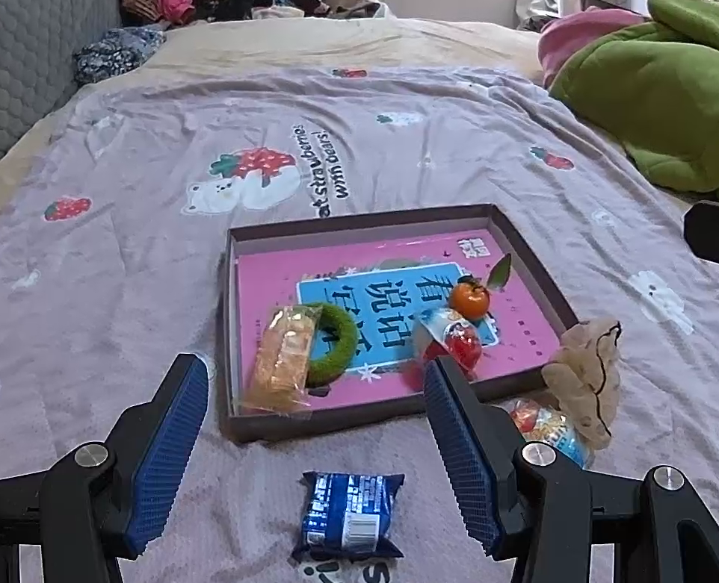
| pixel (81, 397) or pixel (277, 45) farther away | Pixel (277, 45) |
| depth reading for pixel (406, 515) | 11 in |
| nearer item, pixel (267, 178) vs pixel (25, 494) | Pixel (25, 494) |
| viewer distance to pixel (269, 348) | 13 in |
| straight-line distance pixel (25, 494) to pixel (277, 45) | 51 in |
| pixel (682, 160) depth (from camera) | 24 in |
